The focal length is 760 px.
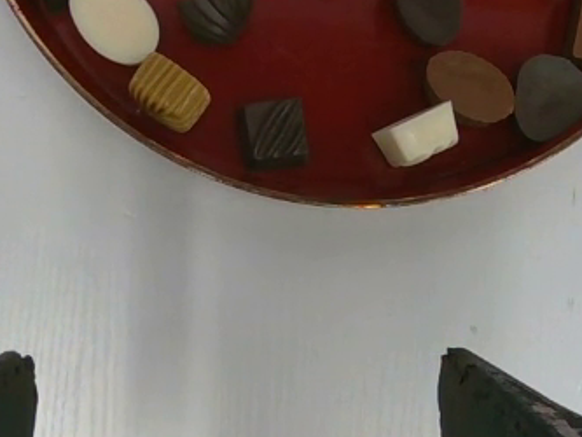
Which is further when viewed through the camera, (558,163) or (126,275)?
(558,163)

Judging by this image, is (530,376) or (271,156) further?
(530,376)

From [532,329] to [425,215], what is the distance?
64 mm

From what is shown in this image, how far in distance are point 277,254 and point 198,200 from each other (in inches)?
1.52

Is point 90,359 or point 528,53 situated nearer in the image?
point 90,359

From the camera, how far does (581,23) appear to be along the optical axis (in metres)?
0.315

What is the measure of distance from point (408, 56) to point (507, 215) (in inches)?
3.06

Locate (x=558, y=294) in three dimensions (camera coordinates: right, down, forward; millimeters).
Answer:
(111, 32, 319)

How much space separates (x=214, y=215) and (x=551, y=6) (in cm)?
16.6

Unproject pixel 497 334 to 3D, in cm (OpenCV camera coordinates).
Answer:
(8.4, 4.8, 31.4)

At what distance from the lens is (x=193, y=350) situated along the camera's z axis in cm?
29.7

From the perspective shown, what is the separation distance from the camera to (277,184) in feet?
0.982

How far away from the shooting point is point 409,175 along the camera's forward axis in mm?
307

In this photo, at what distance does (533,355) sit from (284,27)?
0.170 m

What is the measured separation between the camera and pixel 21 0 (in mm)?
282

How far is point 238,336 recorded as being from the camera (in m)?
0.300

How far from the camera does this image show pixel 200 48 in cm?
30.9

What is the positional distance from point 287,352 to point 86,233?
9.3 centimetres

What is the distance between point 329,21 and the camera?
31.8 centimetres

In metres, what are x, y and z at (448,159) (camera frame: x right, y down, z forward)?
(0.062, -0.023, 0.309)

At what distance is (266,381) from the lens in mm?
299
